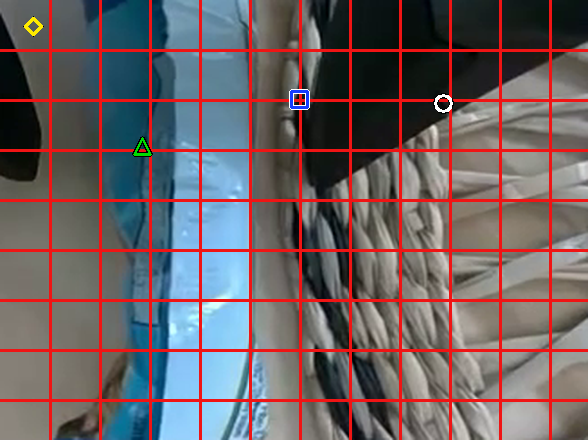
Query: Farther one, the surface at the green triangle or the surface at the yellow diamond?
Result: Probably the surface at the yellow diamond.
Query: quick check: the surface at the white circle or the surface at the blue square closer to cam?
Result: The surface at the white circle, by the look of it.
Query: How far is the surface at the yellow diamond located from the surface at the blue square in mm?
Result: It's about 55 mm.
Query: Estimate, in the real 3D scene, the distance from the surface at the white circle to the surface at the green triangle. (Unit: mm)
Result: ~44 mm
